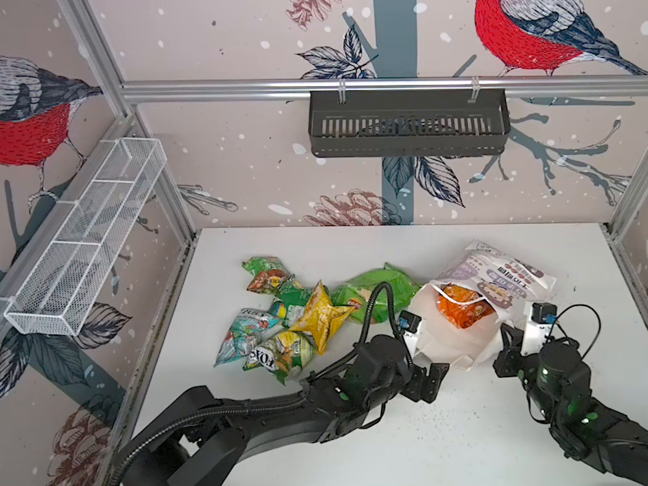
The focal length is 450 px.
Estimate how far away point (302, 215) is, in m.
1.237
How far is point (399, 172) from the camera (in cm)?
114.2
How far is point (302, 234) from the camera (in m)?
1.246
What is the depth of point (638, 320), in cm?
104.8
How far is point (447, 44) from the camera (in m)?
0.908
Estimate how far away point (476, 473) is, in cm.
84.0
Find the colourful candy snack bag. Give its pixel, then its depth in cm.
(242, 335), 95.0 cm
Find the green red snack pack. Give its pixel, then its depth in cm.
(268, 274), 105.6 cm
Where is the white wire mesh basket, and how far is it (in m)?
(52, 301), 0.700 m
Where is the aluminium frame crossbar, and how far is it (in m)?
(580, 86), 0.948 m
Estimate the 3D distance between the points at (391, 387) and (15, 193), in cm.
66.9
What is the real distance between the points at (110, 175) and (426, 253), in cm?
73.6
